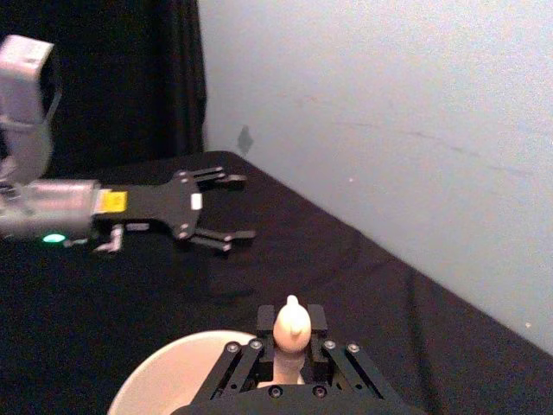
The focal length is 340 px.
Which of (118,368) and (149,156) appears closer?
(118,368)

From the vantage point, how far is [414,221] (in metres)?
0.463

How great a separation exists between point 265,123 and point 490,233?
46.0 cm

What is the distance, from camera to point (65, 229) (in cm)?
29.6

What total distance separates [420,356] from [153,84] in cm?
82.4

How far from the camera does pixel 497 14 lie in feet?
1.072

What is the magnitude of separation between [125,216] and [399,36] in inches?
14.84

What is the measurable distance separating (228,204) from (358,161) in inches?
9.33

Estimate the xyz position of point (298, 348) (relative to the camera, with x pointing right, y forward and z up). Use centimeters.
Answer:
(1.0, 14.2, -5.9)

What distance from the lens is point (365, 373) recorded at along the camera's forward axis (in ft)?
0.397

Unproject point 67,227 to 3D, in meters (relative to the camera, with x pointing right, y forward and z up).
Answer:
(-0.182, 0.296, -0.018)

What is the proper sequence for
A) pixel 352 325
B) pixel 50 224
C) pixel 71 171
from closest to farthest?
pixel 50 224, pixel 352 325, pixel 71 171

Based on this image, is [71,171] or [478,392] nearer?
[478,392]

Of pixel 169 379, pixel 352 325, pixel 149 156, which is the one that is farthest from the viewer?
pixel 149 156

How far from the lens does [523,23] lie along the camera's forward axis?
31.2 cm

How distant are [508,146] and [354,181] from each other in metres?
0.223

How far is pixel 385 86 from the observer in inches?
17.64

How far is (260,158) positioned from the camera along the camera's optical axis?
0.749 meters

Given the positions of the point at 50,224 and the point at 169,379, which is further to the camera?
the point at 50,224

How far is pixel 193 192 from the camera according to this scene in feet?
1.124

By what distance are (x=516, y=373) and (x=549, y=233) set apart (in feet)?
0.468

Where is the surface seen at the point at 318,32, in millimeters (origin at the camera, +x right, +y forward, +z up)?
(67, 521, 270)

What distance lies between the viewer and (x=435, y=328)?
1.235 ft
